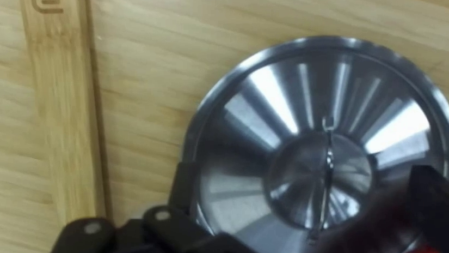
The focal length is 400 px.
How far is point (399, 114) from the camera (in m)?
0.160
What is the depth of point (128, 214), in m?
0.184
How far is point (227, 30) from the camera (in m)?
0.162
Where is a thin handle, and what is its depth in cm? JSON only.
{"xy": [329, 164], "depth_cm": 16.4}
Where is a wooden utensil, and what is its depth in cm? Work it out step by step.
Pixel: (60, 78)
Edge pixels: (33, 78), (94, 69)
Span in the image = √((94 - 33)² + (78 - 69)²) = 62 px
Real span ≈ 2.4 cm
Distance = focal length · real span / span in the image = 400 · 2.4 / 62 = 15.5 cm
